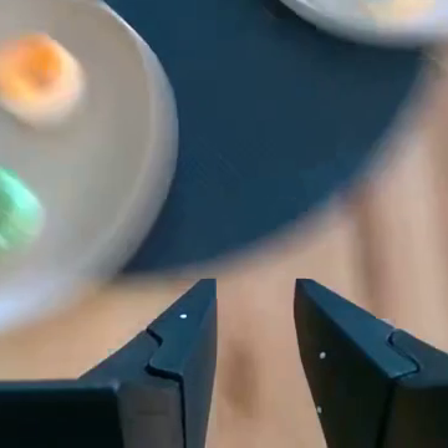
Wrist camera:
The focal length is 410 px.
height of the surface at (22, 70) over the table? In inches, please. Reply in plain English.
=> Its height is 1.1 inches.
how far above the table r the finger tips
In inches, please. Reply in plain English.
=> The tips are 3.9 inches up.
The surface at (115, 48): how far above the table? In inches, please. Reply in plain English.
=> Its height is 1.1 inches.
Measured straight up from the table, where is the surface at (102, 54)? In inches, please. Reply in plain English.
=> Its height is 0.9 inches.
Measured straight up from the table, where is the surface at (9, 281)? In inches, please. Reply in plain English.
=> It's 0.8 inches up.
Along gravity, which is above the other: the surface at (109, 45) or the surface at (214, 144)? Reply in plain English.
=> It's the surface at (109, 45).
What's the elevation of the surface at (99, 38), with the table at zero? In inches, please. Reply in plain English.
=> Its height is 1.1 inches.
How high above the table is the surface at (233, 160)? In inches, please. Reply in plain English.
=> It's 0.0 inches up.
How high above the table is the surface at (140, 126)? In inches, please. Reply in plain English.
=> Its height is 0.9 inches.
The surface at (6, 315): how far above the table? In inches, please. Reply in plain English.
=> It's 1.3 inches up.
